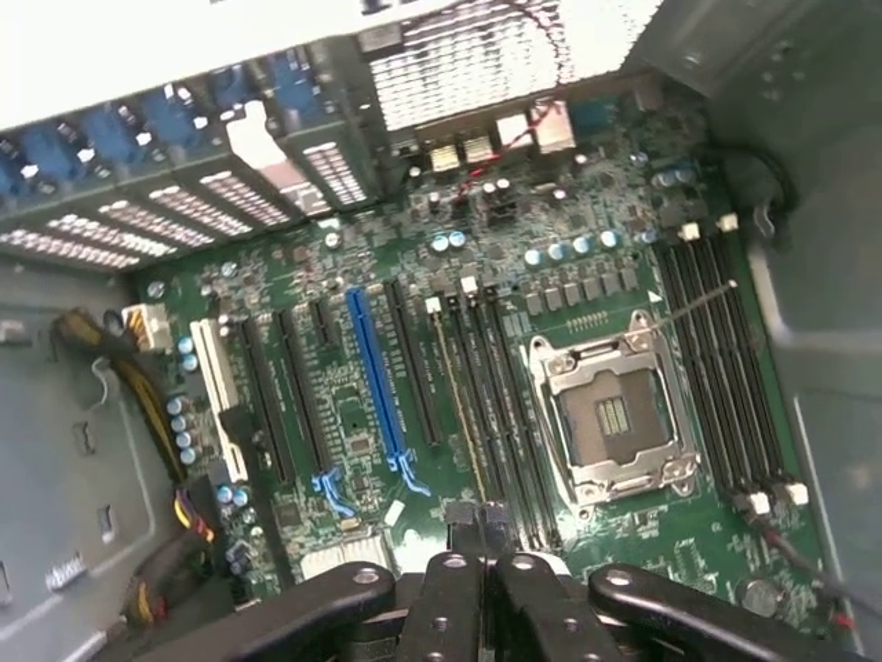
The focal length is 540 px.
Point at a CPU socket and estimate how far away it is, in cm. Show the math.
Pixel: (616, 428)
Opposite edges: (594, 339), (633, 494)
Size in the image = √((633 − 594)² + (494 − 339)²) = 160 px
Real size ≈ 8.5 cm
Distance from the camera = focal length × real size ÷ size in the image = 540 × 8.5 ÷ 160 = 28.7 cm
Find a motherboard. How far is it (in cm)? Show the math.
Pixel: (528, 337)
Opposite edges: (215, 485), (767, 350)
Size in the image = √((767 − 215)² + (485 − 350)²) = 568 px
Real size ≈ 30.7 cm
Distance from the camera = focal length × real size ÷ size in the image = 540 × 30.7 ÷ 568 = 29.2 cm
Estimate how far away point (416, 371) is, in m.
0.285
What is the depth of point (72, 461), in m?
0.227
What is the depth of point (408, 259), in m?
0.294
